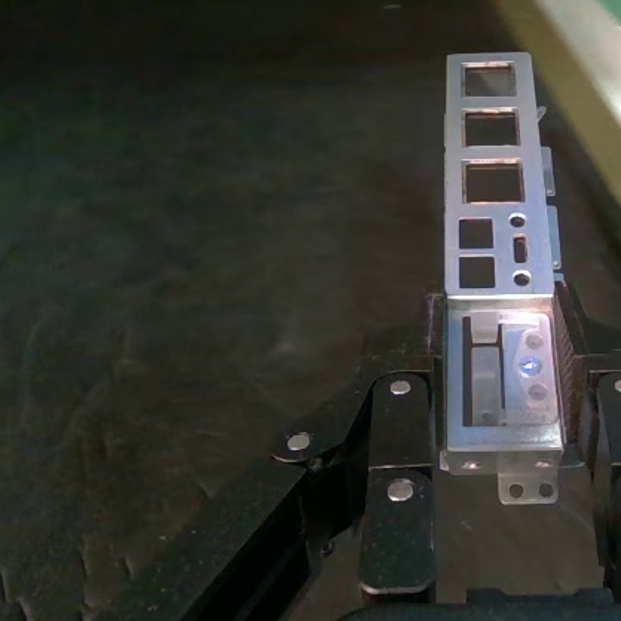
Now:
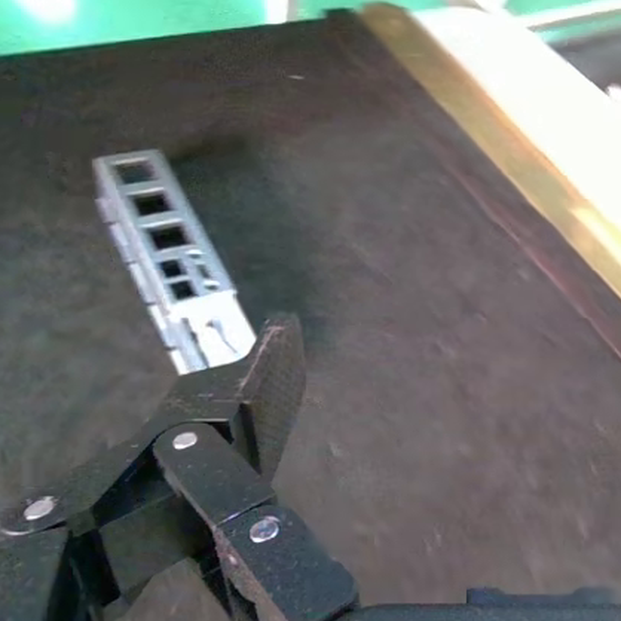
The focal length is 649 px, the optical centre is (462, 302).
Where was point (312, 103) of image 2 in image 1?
[410, 37]
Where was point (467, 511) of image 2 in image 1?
[501, 502]
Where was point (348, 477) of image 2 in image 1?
hidden
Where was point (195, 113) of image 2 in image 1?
[288, 16]
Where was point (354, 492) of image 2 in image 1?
hidden
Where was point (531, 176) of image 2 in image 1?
[619, 167]
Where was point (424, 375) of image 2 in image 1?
hidden
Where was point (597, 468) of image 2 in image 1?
out of view
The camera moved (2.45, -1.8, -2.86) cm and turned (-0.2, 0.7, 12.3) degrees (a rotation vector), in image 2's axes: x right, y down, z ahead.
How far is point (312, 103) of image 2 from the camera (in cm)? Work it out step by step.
Same point in image 1: (410, 37)
Lens distortion: small
Without the rotation = (410, 37) rotated by (0.2, -0.7, -12.3) degrees = (346, 52)
Parallax in y = 52 - 103 = -51 px
Pixels from centre = 52 - 302 = -250 px
Depth = (focal length · move down - pixels from centre · move ahead) / parallax = (649 · (-1.8) - (-250) · (-2.86)) / (-51) = (-1168.2 - 715) / (-51) = -1883.2 / (-51) = 36.9 cm
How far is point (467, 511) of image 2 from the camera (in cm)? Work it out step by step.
Same point in image 1: (501, 502)
Lens distortion: small
Without the rotation = (501, 502) rotated by (0.2, -0.7, -12.3) degrees = (534, 487)
Parallax in x = 534 - 467 = 67 px
Pixels from centre = 534 - 462 = 72 px
Depth = (focal length · move right - pixels from centre · move ahead) / parallax = (649 · 2.45 - 72 · (-2.86)) / 67 = (1590.05 - (-205.92)) / 67 = 1795.97 / 67 = 26.8 cm
